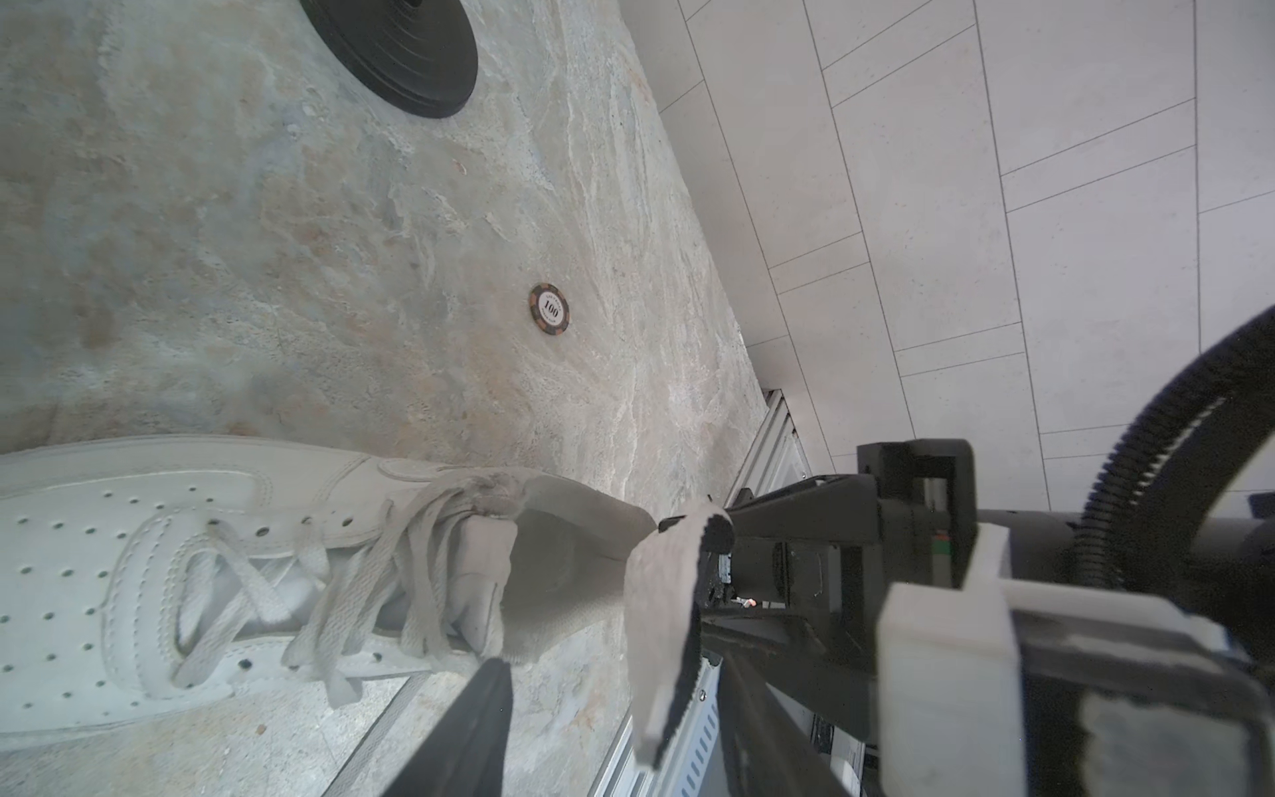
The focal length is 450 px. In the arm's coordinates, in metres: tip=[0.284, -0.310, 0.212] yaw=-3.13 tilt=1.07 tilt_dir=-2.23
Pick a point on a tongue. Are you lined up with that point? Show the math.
Tongue: at (483, 572)
Where the gripper would land if lowered vertically: (443, 634)
Error right in the image ≈ 0.008 m
Error up in the image ≈ 0.017 m
Image right, in the arm's axes = (cos(yaw), sin(yaw)) = (cos(-3.13), sin(-3.13)) = (-1.000, -0.012)
Image up, in the arm's axes = (-sin(yaw), cos(yaw)) = (0.012, -1.000)
Move = error right * image right + error up * image up = 0.008 * (-1.000, -0.012) + 0.017 * (0.012, -1.000) = (-0.008, -0.017) m
Goal = tip + move = (0.284, -0.310) + (-0.008, -0.017) = (0.276, -0.327) m
Length of the move = sqrt((-0.008)^2 + (-0.017)^2) = 0.019 m
Lined up (within 0.02 m)? 0.019 < 0.02, so yes
